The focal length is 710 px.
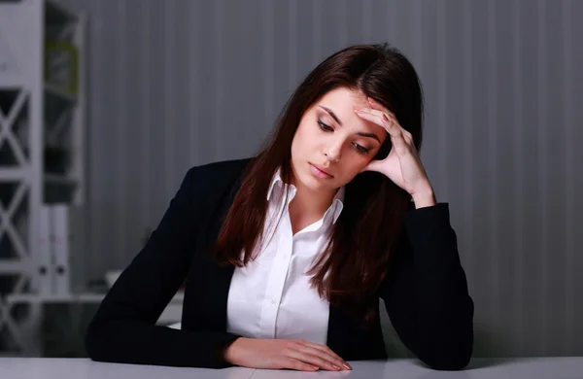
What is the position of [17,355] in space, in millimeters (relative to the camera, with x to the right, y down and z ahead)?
(-1152, 698, 2984)

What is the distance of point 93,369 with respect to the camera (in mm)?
1064

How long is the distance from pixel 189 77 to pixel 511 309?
189cm

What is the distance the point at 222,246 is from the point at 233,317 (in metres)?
0.14

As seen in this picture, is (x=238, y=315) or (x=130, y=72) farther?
(x=130, y=72)

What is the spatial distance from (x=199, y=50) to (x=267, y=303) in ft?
7.45

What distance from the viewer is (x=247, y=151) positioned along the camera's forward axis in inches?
133

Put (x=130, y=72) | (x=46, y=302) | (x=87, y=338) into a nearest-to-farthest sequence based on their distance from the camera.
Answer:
1. (x=87, y=338)
2. (x=46, y=302)
3. (x=130, y=72)

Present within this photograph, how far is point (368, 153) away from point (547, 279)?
233 centimetres

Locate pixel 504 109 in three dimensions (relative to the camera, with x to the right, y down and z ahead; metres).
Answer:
(1.00, -0.38, 3.32)

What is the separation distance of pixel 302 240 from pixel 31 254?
5.94ft

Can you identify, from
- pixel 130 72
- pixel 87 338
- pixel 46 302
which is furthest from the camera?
pixel 130 72

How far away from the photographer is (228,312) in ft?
4.41

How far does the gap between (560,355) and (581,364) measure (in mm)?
2453

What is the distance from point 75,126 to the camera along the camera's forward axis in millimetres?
3297

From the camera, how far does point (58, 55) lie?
124 inches

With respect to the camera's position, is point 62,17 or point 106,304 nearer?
point 106,304

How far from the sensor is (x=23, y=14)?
9.34 feet

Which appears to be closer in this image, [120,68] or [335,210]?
[335,210]

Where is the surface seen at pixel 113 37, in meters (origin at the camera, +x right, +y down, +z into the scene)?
(-0.86, -0.73, 3.40)

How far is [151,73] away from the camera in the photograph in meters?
3.38

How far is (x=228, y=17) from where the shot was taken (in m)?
3.39

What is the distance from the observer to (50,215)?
2.78 metres
